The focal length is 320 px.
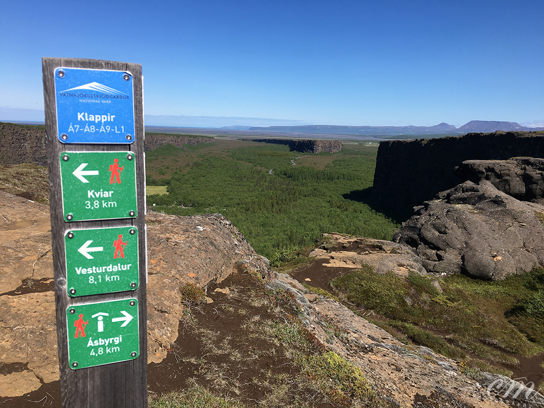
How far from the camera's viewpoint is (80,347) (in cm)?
246

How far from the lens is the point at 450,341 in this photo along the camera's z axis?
1284cm

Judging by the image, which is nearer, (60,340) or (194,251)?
(60,340)

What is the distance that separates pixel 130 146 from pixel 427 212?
2524cm

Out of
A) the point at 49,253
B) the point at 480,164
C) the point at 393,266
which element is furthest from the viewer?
the point at 480,164

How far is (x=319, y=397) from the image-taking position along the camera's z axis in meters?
5.09

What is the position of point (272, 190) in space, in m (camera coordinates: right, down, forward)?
(0.05, -2.33, 57.12)

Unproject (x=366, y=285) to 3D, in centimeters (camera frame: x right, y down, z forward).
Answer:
(485, 414, 1630)

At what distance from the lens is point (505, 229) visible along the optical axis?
20719mm

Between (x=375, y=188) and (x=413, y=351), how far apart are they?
4727 centimetres

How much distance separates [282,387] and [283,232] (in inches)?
1096

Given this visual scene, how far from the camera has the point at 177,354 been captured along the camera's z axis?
5551 millimetres

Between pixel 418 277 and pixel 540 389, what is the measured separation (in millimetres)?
7192

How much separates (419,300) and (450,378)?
7.87 m

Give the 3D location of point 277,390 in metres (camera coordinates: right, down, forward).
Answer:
(0.09, 2.94, 5.03)

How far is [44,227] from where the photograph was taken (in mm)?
9992

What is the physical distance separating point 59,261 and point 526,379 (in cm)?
1437

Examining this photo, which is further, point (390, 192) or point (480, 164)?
point (390, 192)

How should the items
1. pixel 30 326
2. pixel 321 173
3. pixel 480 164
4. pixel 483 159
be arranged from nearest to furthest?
pixel 30 326 → pixel 480 164 → pixel 483 159 → pixel 321 173

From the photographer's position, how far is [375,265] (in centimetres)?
1845

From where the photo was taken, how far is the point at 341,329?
9.10 metres

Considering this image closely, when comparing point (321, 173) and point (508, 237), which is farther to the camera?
point (321, 173)

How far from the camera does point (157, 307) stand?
6.38 m
